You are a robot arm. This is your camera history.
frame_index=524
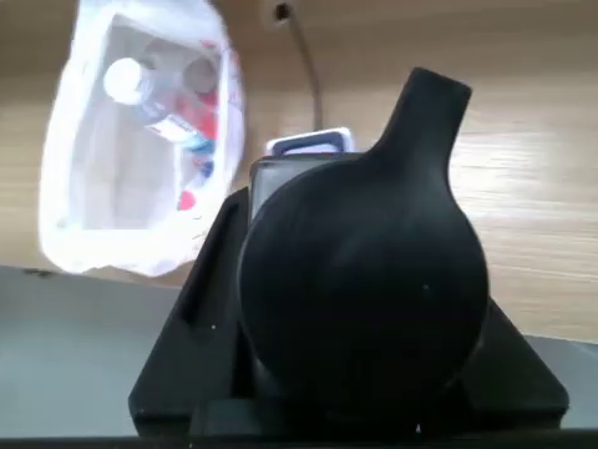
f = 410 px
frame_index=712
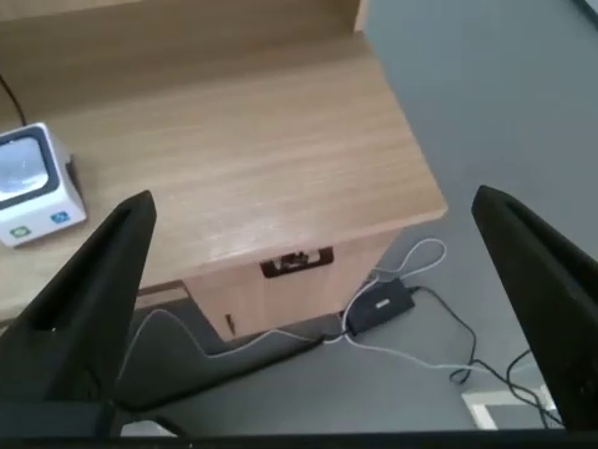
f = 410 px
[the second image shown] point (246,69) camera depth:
0.61 m
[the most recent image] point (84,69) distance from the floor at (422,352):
1.05 m
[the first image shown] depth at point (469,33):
0.47 m
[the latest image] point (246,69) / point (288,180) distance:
0.20 m
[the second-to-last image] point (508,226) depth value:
0.45 m
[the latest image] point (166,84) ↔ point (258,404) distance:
0.84 m
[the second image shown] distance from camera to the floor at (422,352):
1.16 m
